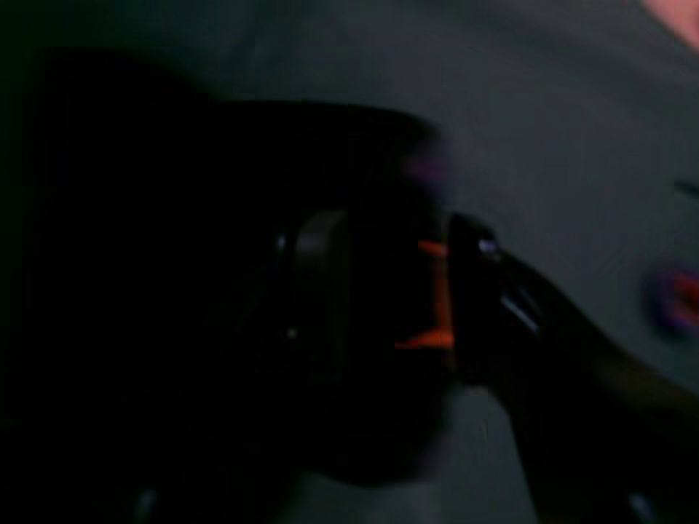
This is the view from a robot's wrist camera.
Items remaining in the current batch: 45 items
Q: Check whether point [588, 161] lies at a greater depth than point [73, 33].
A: yes
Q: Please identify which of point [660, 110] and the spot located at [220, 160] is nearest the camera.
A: The spot located at [220, 160] is in front.
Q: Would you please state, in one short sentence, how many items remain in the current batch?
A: There are 45 items remaining in the current batch.
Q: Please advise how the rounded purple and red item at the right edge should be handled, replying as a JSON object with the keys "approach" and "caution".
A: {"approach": "Move towards it slowly and obtain a clearer view before attempting any contact.", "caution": "Its material and shape are unclear, so use minimal force."}
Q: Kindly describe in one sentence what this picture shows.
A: The picture is a dim, blurred close-up of large black shapes with a bright orange marking in front of a dark grey background.
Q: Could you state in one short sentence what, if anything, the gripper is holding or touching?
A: It is not possible to tell with confidence whether the gripper is holding or touching anything.
